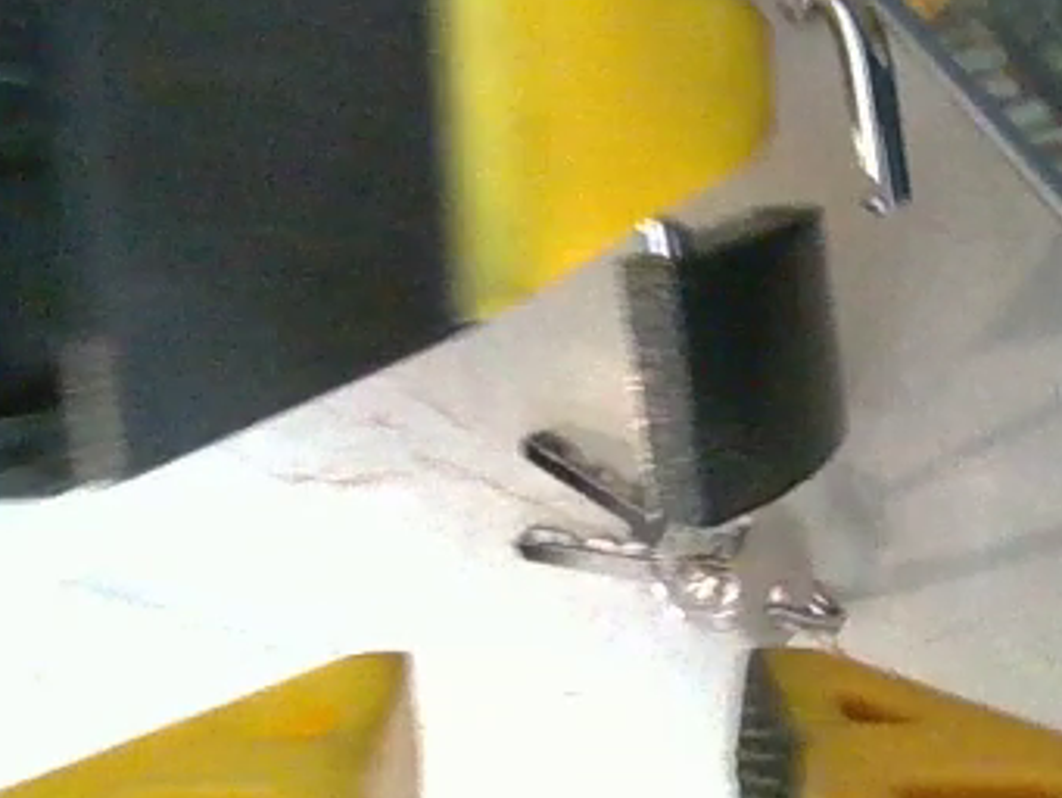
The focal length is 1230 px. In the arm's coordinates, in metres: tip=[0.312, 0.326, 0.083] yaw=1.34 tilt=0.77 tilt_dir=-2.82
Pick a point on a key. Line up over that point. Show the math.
Key: at (671, 553)
Spot straight below the gripper: (829, 623)
Offset right in the image ≈ -0.021 m
Offset up in the image ≈ 0.008 m
Image right, in the arm's axes = (cos(yaw), sin(yaw)) = (cos(1.34), sin(1.34)) = (0.229, 0.973)
Image up, in the arm's axes = (-sin(yaw), cos(yaw)) = (-0.973, 0.229)
Move = offset right × image right + offset up × image up = -0.021 × (0.229, 0.973) + 0.008 × (-0.973, 0.229) = (-0.013, -0.019) m
Target = tip + move = (0.312, 0.326) + (-0.013, -0.019) = (0.299, 0.307) m
Distance to move = √((-0.013)² + (-0.019)²) = 0.023 m
Lined up to begin with (within 0.02 m)? 0.023 ≥ 0.02, so no
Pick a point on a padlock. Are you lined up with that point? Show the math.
Padlock: at (749, 344)
Spot straight below the gripper: (829, 623)
Offset right in the image ≈ 0.004 m
Offset up in the image ≈ 0.032 m
Image right, in the arm's axes = (cos(yaw), sin(yaw)) = (cos(1.34), sin(1.34)) = (0.229, 0.973)
Image up, in the arm's axes = (-sin(yaw), cos(yaw)) = (-0.973, 0.229)
Move = offset right × image right + offset up × image up = 0.004 × (0.229, 0.973) + 0.032 × (-0.973, 0.229) = (-0.030, 0.011) m
Target = tip + move = (0.312, 0.326) + (-0.030, 0.011) = (0.282, 0.337) m
Distance to move = √((-0.030)² + 0.011²) = 0.032 m
Lined up (within 0.02 m)? 0.032 ≥ 0.02, so no
